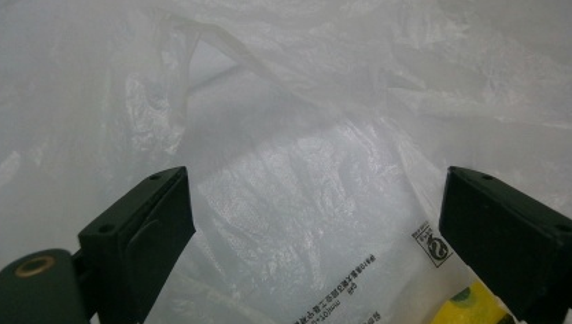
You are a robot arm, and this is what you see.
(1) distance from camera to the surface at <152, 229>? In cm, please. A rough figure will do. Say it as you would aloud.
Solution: seven centimetres
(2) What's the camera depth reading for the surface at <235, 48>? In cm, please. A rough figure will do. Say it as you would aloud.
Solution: twenty centimetres
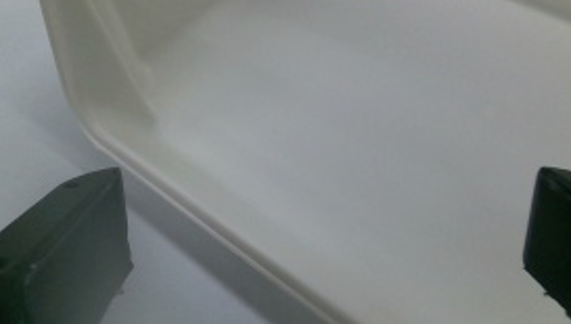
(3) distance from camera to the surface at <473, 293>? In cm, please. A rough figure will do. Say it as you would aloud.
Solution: fifteen centimetres
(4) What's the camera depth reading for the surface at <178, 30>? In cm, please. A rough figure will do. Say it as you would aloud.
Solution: twenty-one centimetres
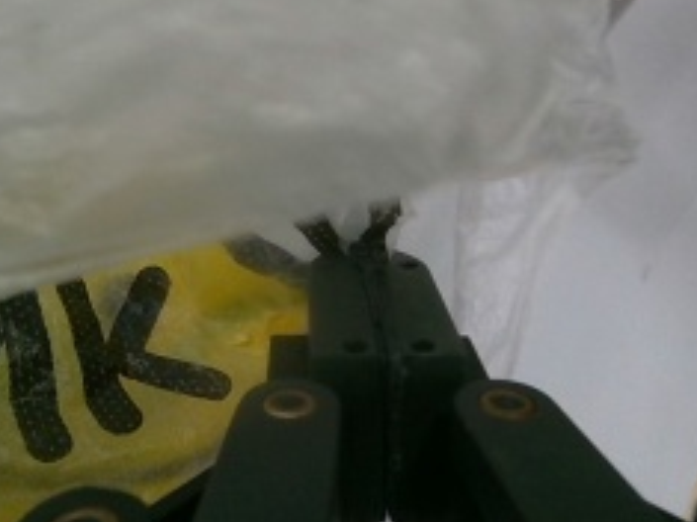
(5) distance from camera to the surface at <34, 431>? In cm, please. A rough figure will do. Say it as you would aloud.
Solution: ten centimetres
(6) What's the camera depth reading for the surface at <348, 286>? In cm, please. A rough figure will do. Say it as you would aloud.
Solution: ten centimetres
